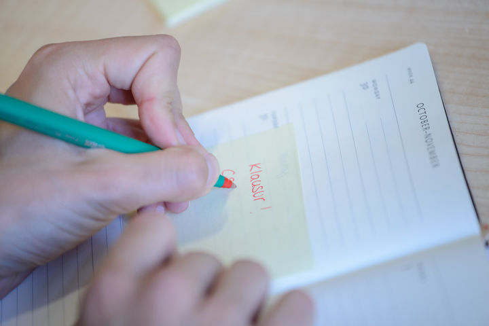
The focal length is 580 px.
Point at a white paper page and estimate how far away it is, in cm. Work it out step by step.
Location: (363, 159)
Endpoints: (272, 92), (469, 235)
Span in pixels = √((469 − 272)² + (235 − 92)²) = 243 px
True span ≈ 11.9 cm
Depth = focal length × true span / span in pixels = 580 × 11.9 / 243 = 28.4 cm
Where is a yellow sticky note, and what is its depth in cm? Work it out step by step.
Location: (253, 206)
Endpoints: (238, 257), (276, 128)
Span in pixels = √((276 − 238)² + (257 − 128)²) = 134 px
True span ≈ 6.7 cm
Depth = focal length × true span / span in pixels = 580 × 6.7 / 134 = 29.0 cm
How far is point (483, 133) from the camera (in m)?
0.29
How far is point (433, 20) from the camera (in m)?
0.33
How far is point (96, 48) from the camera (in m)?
0.30
